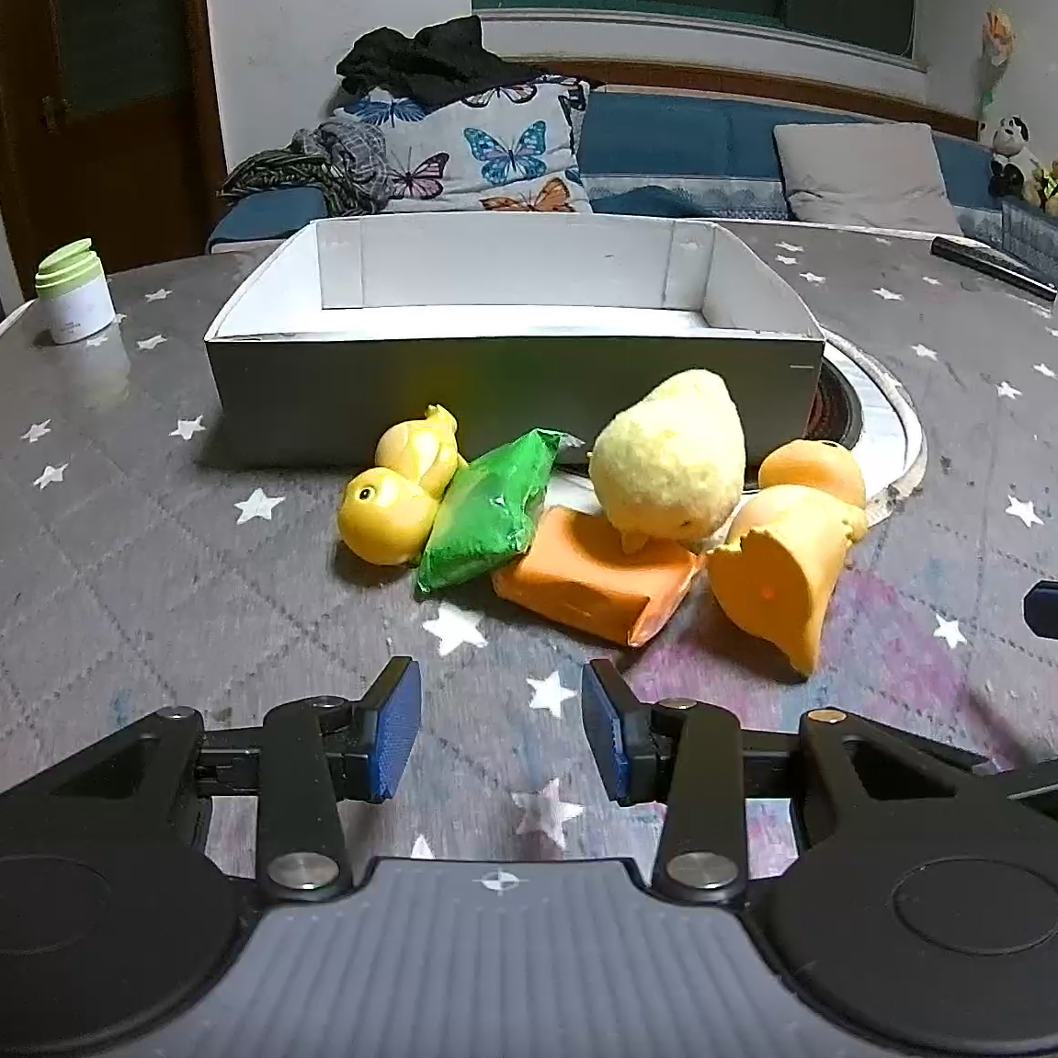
> Where in the image do you see a yellow rubber duck, and how far from the camera (in inches)? It may not be in the frame, in which case answer null.
(x=397, y=496), 10.1 inches
> At which pixel can you see a green lid, and how far away, in inches? It may not be in the frame, in which case answer null.
(x=68, y=265), 18.2 inches
> Point to an orange packet, then give the depth in inches. It may not be in the frame, in which case answer null.
(x=591, y=580), 9.1 inches
